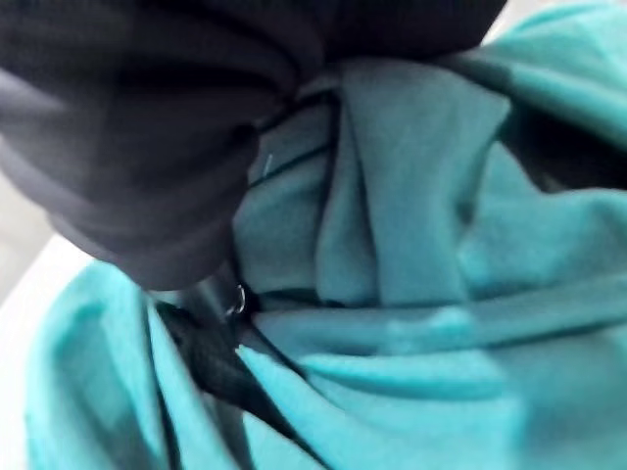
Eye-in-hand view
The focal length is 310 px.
Let me know the depth of the point at column 130, row 242. I need it in centimeters.
9.1

Nearer to camera: the point at column 284, row 52, or the point at column 458, row 375?
point at column 284, row 52

Along the viewing direction, how far away is the point at column 157, row 189, in centimeters?
7.6

Estimate the true distance between the point at column 284, row 52 and the point at column 458, row 375. I need it in centimeters.
9.9

